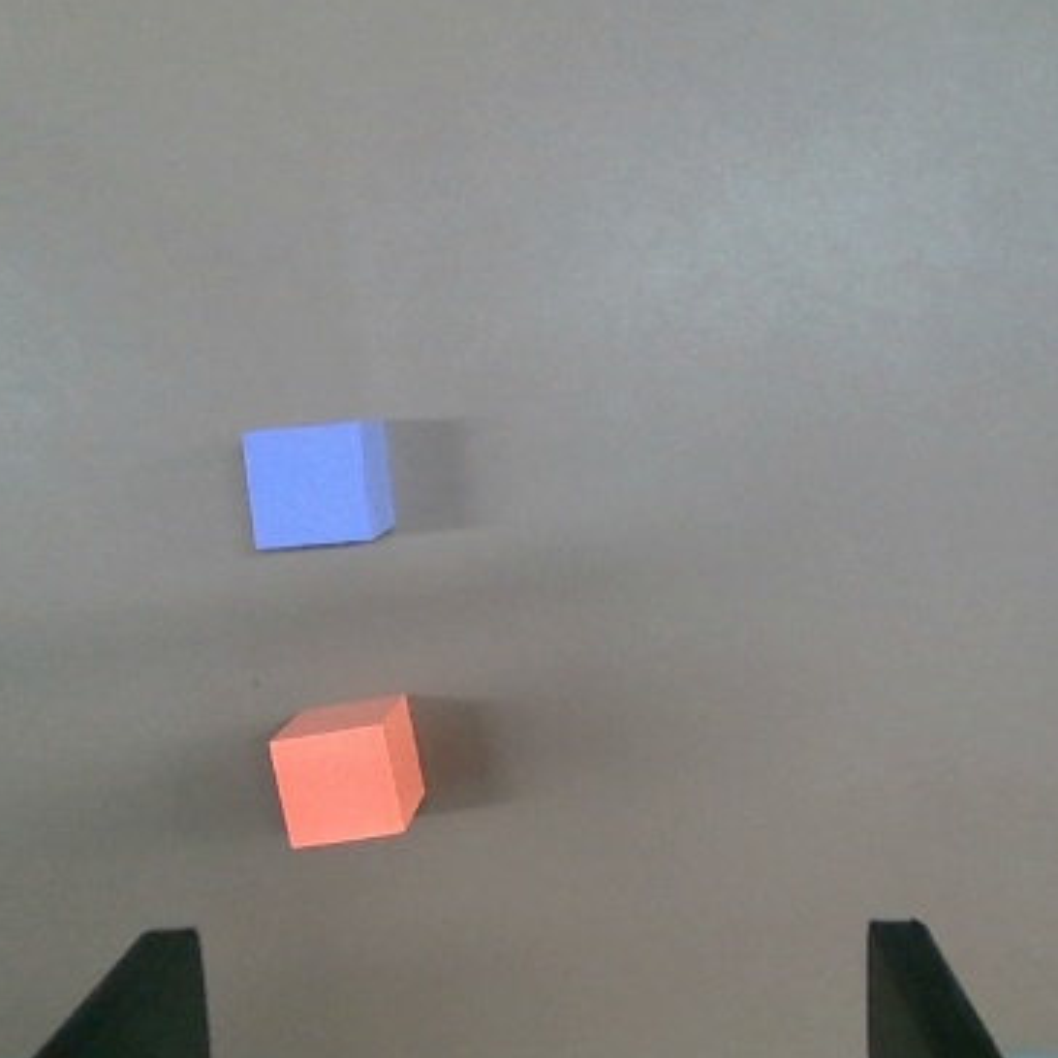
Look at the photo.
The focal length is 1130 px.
[request] If y increases upward from the bottom of the image, is the y of the sky-blue block near (318, 478) minus the y of the orange block near (350, 774) positive or negative?
[reply] Positive.
[request] Would someone who claims the sky-blue block near (318, 478) lies left of the image centre be mistaken?
[reply] No.
